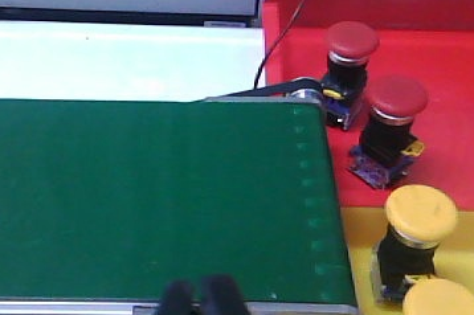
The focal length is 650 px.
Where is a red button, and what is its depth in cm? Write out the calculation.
Position in the image: (352, 40)
Edges: (327, 40), (378, 40)
Size in pixels = 378 - 327 = 51 px
Physical size ≈ 3.4 cm
Distance from the camera = focal length * physical size / size in pixels = 650 * 3.4 / 51 = 43.3 cm
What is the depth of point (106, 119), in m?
0.41
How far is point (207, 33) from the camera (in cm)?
59.5
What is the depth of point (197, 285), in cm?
32.6
